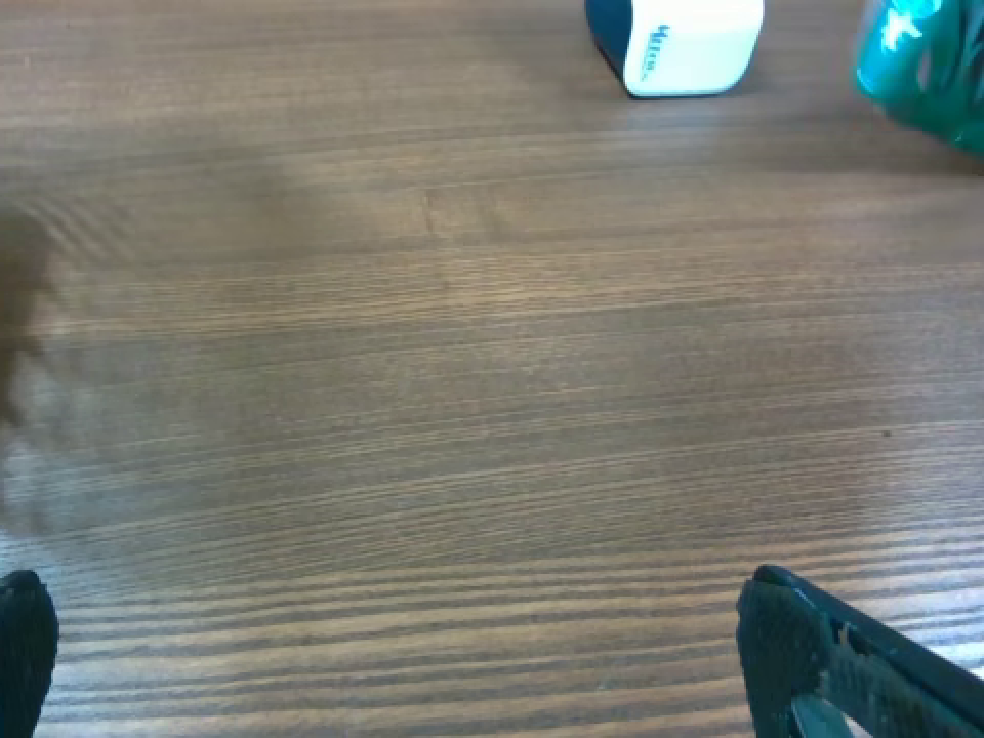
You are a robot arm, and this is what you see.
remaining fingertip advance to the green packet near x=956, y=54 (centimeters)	32
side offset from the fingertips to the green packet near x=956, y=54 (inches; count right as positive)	12
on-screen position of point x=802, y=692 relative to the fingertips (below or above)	below
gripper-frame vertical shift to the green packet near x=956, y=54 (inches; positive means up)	3
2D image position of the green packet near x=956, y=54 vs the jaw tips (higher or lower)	higher
